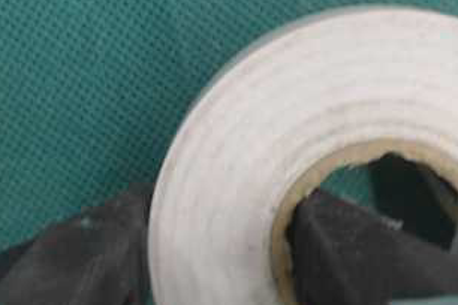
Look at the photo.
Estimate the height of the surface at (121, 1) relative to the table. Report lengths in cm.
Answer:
It's 0.0 cm up.
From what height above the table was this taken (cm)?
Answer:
It's 16.3 cm up.
